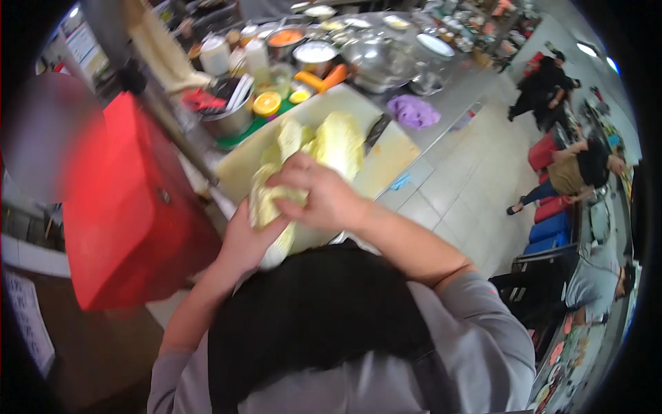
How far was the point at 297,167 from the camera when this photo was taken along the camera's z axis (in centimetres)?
28.8

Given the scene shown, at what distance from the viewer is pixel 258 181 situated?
0.316 metres

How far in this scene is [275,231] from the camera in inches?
12.17

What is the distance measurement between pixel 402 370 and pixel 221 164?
1.858 feet

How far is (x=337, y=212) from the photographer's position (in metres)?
0.275

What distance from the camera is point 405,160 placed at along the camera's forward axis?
613 millimetres

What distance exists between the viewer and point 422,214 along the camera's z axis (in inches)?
54.81

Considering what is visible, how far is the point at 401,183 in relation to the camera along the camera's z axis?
1.108 m

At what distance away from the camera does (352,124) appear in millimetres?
463

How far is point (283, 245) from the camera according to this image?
1.117 feet

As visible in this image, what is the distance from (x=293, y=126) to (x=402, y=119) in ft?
1.209

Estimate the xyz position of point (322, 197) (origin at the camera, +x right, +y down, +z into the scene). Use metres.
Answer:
(-0.001, -0.018, 0.268)

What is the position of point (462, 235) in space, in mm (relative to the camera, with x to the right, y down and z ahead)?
(1077, 184, 1377)

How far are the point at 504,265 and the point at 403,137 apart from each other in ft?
5.621

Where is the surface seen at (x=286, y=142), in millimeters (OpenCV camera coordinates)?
(-82, -153, 443)
